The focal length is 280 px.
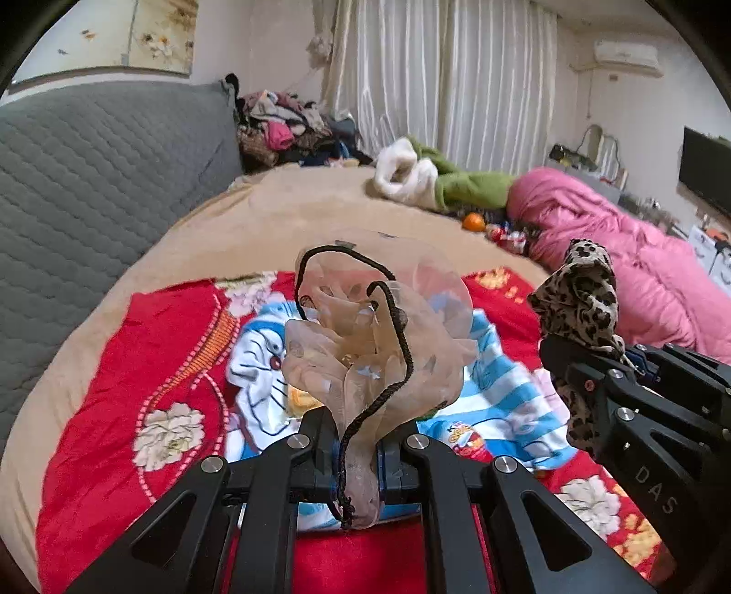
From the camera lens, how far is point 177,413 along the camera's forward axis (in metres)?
0.260

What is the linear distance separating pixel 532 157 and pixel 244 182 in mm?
2707

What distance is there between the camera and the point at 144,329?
35.8 centimetres

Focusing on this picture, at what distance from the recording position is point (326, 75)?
5.769ft

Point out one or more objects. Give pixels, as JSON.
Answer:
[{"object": "red blanket", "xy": [114, 411]}]

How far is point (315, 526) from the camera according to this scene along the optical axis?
0.571ft

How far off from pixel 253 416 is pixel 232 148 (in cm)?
149.3

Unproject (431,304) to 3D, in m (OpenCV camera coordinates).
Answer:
(0.025, -0.003, 0.100)

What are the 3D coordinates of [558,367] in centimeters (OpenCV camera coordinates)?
(9.7, 2.6, 11.3)

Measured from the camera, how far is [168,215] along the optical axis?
74.1 centimetres

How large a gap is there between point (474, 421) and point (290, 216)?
701 mm

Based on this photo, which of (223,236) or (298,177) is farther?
(298,177)

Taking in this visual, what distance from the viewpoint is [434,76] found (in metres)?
1.701

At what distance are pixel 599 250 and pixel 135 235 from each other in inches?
36.13

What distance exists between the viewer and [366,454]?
0.076m

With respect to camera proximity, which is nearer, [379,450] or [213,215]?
[379,450]

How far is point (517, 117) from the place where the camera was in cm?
193.1

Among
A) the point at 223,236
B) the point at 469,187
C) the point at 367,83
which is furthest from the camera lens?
the point at 367,83
